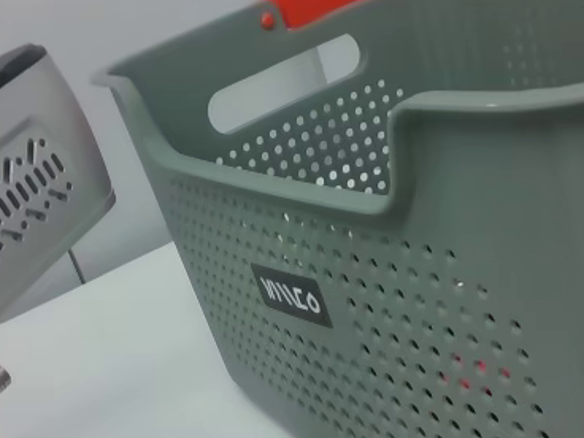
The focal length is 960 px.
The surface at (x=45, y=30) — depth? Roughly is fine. 31 inches.
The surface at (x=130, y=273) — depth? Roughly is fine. 31 inches.
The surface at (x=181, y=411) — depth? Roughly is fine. 22 inches.
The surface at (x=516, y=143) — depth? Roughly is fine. 10 inches.
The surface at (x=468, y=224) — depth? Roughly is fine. 11 inches.
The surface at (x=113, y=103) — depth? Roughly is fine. 32 inches.
